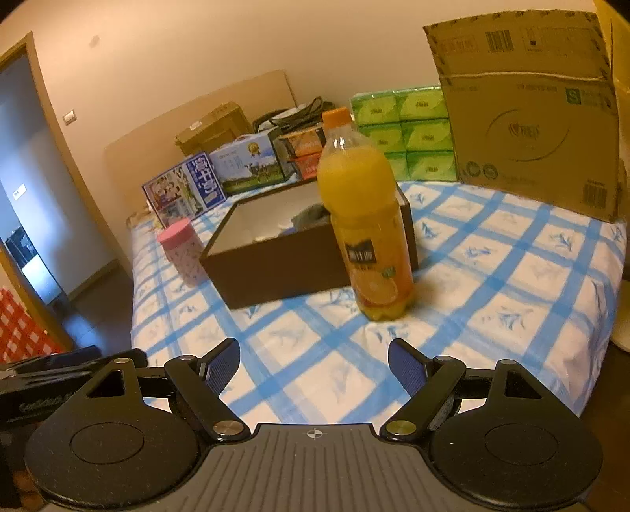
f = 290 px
Order the point at x=483, y=269 and the point at x=371, y=188 by distance to the camera: which is closest? Reply in plain English. Answer: Of the point at x=483, y=269 and the point at x=371, y=188, the lower depth value goes to the point at x=371, y=188.
please estimate depth for the point at x=143, y=347
I need it in cm. No need to be exact. Reply in plain English. Answer: The distance from the camera to the point at x=143, y=347 is 51 cm.
I want to know how far the point at x=309, y=408 is from the point at x=483, y=269. I need it in cm. No need to be exact. Reply in plain English. Answer: The point at x=309, y=408 and the point at x=483, y=269 are 32 cm apart.
Of the point at x=309, y=408 and the point at x=509, y=115, which sits deeper in the scene? Reply in plain English. Answer: Comparing the point at x=509, y=115 and the point at x=309, y=408, the more distant object is the point at x=509, y=115.
Depth to the point at x=158, y=41, please. I need it in cm. No need to be exact. Reply in plain English. Answer: The distance between the camera and the point at x=158, y=41 comes out to 125 cm.
What distance is the point at x=443, y=44 from the camera at in cm? No need to be exact. Reply in plain English. Answer: Relative to the camera, the point at x=443, y=44 sits at a depth of 44 cm.
